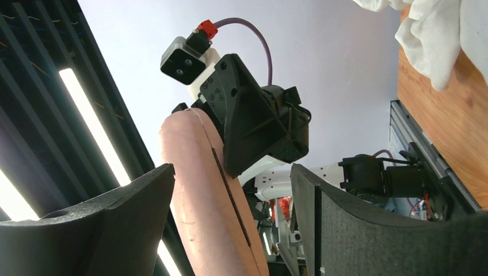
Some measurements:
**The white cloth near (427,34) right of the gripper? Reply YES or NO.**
YES

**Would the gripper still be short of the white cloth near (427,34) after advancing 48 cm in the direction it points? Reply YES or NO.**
NO

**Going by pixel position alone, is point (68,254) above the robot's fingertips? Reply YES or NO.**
NO

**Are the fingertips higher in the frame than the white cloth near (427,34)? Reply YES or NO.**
NO

